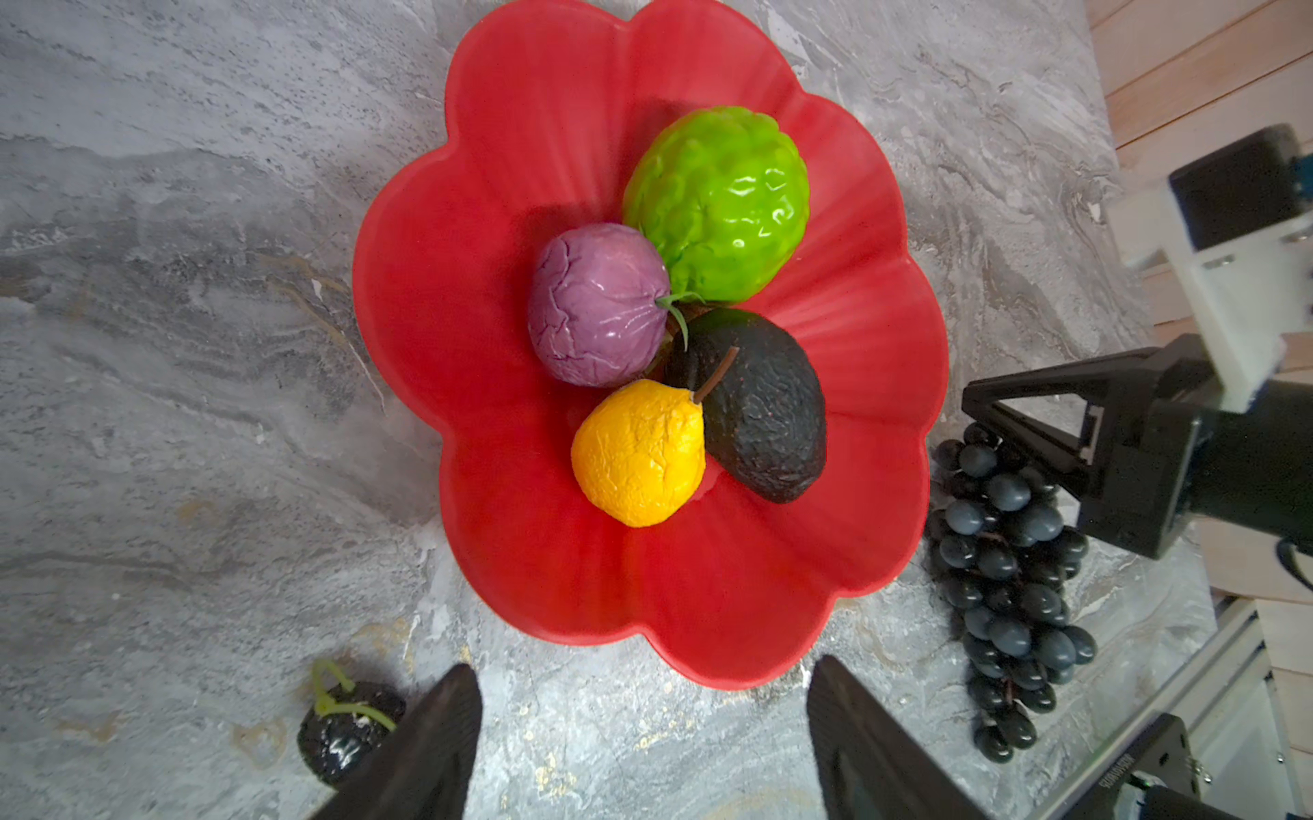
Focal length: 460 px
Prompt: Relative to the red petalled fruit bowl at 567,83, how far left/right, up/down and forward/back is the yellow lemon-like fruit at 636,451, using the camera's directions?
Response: Right by 2.7 centimetres, down by 13.2 centimetres and back by 1.5 centimetres.

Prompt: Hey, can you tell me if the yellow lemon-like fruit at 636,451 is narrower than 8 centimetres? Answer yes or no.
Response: Yes.

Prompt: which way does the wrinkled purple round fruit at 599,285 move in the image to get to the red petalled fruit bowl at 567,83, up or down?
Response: Up.

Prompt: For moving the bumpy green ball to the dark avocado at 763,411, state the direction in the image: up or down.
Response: Down.

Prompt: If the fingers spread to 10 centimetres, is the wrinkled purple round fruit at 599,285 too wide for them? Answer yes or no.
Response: No.

